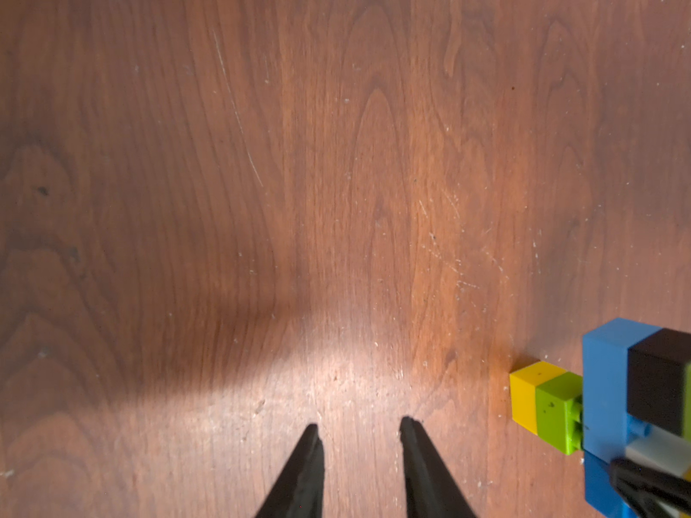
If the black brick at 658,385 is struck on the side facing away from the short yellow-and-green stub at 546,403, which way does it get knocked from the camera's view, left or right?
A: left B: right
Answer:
A
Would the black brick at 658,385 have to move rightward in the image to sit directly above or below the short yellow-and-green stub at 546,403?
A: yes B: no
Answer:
B
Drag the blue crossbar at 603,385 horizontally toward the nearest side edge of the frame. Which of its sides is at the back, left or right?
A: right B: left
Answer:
B
